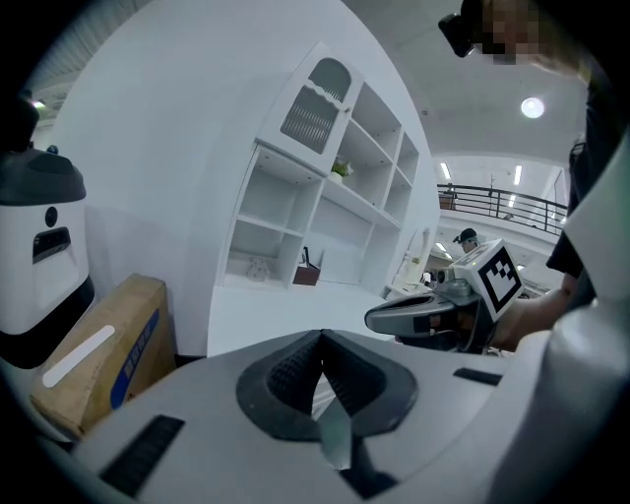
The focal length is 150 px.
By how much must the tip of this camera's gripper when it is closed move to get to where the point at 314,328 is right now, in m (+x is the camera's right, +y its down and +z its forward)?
(-0.016, 0.184, 0.330)

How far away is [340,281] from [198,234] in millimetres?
913

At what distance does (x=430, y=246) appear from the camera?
2.052m

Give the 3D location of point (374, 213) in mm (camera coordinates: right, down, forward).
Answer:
(338, -238, 827)

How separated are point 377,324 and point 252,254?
0.699 m

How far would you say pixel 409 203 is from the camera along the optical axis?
924 millimetres

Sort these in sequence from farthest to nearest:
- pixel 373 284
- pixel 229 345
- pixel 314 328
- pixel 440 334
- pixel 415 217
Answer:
pixel 415 217, pixel 373 284, pixel 314 328, pixel 229 345, pixel 440 334

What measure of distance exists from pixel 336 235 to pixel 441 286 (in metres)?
0.837

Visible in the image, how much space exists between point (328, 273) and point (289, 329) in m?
0.626

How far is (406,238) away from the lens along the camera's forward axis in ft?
4.935

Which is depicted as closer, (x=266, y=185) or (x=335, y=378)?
(x=335, y=378)

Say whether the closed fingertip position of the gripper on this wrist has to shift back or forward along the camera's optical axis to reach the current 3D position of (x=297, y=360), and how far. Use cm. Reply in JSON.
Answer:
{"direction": "back", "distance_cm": 3.6}

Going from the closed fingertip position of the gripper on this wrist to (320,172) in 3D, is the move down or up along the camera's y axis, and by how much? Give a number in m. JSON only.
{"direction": "up", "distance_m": 0.366}

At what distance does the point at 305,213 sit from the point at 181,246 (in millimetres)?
584

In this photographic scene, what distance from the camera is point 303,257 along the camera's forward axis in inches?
33.11

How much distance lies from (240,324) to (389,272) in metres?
1.000

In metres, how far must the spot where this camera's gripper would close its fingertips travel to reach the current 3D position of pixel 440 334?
0.142

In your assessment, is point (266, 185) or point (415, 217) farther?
point (415, 217)

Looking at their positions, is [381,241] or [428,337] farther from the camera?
[381,241]

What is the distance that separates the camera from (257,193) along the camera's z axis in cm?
65.4

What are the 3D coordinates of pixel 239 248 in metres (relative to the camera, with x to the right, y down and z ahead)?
(-0.382, -0.024, 0.685)

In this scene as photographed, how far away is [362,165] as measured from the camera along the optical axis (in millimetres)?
883

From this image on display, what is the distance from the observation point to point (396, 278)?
164.9 centimetres

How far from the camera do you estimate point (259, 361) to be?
0.198ft

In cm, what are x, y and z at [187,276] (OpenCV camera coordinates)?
(-61.9, 10.9, 57.4)

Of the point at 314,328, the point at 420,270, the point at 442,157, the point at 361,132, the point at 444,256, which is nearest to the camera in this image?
the point at 314,328

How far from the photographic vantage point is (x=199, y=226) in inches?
21.91
